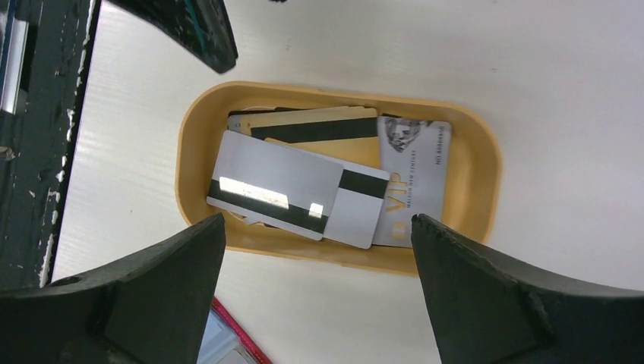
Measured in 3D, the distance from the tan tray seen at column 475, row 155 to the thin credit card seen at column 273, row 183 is 13 cm.
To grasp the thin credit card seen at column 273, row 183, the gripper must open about 5 cm.
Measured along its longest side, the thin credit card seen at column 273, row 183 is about 9 cm.
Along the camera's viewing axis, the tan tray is 21 cm out.
